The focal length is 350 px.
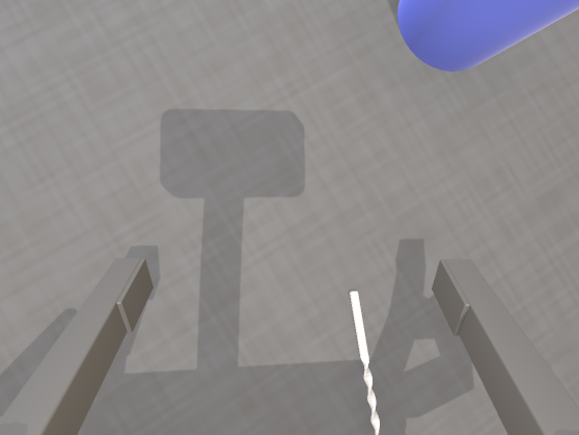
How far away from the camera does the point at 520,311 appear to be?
14.7 cm

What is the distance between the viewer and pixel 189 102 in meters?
0.134

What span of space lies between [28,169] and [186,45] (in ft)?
0.247

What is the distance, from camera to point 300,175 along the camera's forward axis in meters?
0.138

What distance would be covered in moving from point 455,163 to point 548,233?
0.165 feet

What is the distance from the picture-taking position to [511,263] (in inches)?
5.80

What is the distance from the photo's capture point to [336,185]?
140 millimetres

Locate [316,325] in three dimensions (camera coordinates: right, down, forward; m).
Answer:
(0.011, 0.042, 0.137)

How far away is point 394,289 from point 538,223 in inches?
2.71

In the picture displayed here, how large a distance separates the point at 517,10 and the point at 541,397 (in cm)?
10.3

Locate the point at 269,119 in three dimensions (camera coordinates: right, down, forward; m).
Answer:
(-0.008, -0.039, 0.137)

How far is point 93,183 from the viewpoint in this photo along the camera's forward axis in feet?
0.422

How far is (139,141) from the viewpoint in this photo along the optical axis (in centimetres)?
13.1

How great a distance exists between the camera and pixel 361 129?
0.465 feet

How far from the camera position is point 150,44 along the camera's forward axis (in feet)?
0.435

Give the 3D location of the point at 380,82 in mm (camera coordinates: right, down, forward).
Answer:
(37, -56, 143)

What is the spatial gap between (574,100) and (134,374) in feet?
0.702
